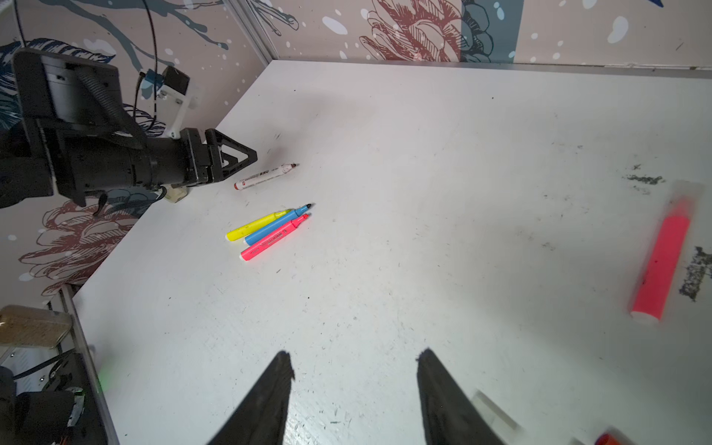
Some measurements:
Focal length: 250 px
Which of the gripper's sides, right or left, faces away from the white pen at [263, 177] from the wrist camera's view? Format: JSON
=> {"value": "right"}
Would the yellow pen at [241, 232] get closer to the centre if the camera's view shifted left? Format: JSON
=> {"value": "yes"}
